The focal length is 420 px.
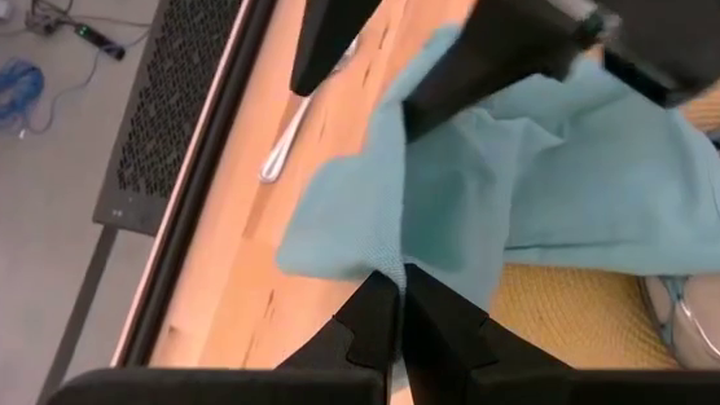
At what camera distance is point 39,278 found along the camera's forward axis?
148.6cm

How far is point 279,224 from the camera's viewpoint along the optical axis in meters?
0.39

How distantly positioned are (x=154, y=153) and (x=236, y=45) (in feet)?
1.24

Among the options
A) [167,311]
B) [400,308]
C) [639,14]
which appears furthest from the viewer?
[167,311]

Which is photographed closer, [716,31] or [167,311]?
[716,31]

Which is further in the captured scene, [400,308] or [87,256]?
[87,256]

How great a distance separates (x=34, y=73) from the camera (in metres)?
1.70

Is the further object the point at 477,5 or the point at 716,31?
the point at 477,5

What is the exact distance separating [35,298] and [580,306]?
1784 millimetres

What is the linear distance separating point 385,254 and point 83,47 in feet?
6.59

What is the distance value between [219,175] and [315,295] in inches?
6.26

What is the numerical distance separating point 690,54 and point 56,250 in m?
1.83

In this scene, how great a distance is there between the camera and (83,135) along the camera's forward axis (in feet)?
5.14

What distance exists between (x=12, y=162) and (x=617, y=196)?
207.5cm

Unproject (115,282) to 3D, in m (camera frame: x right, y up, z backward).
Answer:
(-0.818, -0.269, -1.384)

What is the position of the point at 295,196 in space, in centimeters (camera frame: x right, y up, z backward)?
(-6.0, 0.6, -39.3)

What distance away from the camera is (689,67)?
0.349 ft

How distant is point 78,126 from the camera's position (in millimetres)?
1582

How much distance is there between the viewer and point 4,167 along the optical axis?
65.04 inches

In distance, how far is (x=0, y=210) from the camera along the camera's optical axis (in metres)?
1.61

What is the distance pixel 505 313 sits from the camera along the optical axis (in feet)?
1.04

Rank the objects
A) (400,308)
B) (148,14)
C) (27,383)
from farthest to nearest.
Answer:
(148,14) → (27,383) → (400,308)

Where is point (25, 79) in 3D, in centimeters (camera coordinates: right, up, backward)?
(-137.5, 50.5, -170.9)
